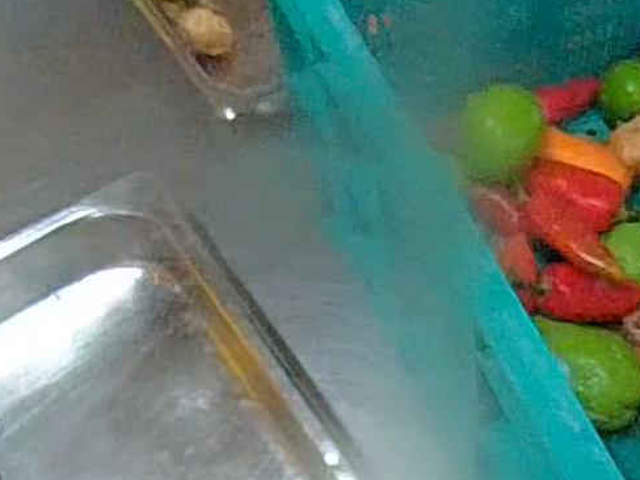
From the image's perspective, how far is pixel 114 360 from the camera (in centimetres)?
63.8

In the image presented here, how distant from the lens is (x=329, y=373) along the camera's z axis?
2.053 ft

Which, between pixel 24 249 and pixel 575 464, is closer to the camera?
pixel 575 464

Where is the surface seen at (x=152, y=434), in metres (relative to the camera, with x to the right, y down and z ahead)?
(-0.111, 0.135, 0.611)

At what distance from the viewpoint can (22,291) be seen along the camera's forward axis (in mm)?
651

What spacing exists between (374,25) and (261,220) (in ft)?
0.638

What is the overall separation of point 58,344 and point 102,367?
0.038 metres

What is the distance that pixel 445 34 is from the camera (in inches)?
22.77

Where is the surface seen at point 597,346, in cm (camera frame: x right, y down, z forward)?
(17.6, 6.8, 49.2)

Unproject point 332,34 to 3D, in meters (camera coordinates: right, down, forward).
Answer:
(0.010, -0.136, 0.534)

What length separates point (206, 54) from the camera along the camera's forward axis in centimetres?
76.0

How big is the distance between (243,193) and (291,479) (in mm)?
228

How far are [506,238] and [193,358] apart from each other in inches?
9.71

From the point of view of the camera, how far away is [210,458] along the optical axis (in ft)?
1.942

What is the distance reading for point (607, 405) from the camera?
1.582 ft

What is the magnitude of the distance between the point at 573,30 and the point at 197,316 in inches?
14.26

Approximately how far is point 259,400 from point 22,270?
0.657ft

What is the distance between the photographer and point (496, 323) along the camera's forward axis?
545 mm

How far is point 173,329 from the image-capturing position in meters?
0.635

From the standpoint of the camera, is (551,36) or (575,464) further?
(551,36)
